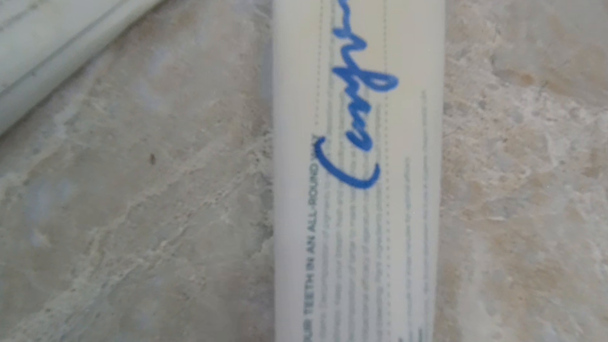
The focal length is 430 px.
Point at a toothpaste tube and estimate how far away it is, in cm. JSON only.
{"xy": [356, 208], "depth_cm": 9.0}
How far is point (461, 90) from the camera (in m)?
0.116
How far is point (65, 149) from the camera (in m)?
0.105
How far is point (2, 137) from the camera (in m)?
0.104
